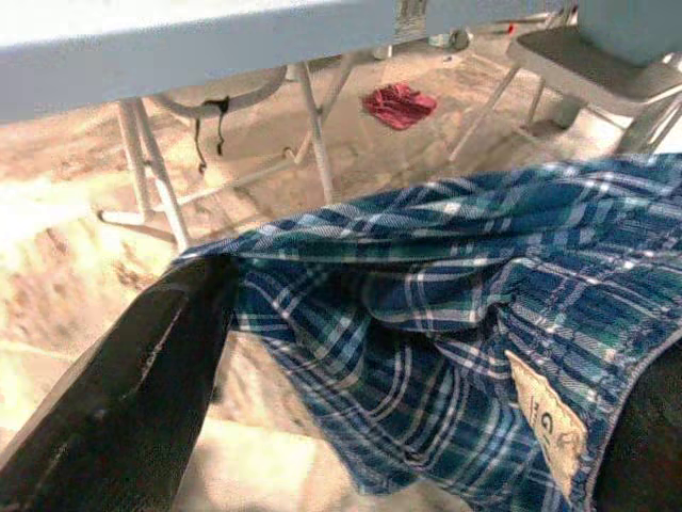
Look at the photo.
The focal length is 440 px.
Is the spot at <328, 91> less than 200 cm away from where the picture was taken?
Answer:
yes
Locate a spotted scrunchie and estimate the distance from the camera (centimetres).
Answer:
I can't spot any spotted scrunchie.
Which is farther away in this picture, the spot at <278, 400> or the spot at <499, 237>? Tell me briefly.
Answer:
The more distant is the spot at <278, 400>.
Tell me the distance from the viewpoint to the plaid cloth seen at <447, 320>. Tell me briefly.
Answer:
I'd estimate 10.8 cm.
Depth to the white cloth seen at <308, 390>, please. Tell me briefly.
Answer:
I don't see the white cloth anywhere in the frame.
